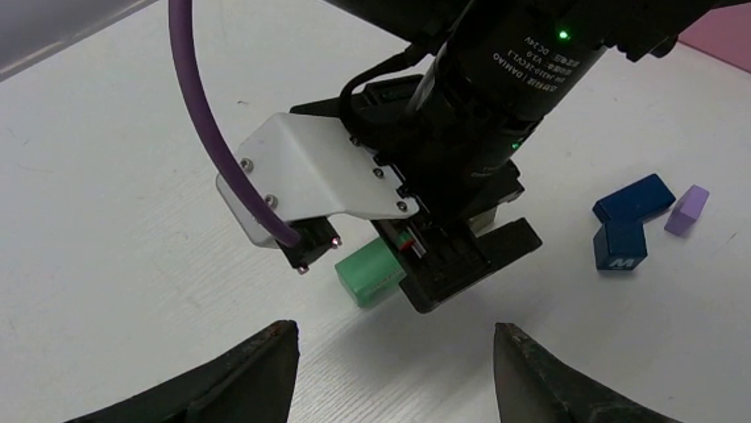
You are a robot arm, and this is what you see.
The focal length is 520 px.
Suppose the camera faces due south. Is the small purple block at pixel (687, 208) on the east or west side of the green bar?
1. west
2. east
1
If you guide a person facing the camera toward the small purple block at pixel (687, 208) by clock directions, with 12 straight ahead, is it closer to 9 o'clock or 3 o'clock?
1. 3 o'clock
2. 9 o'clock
2
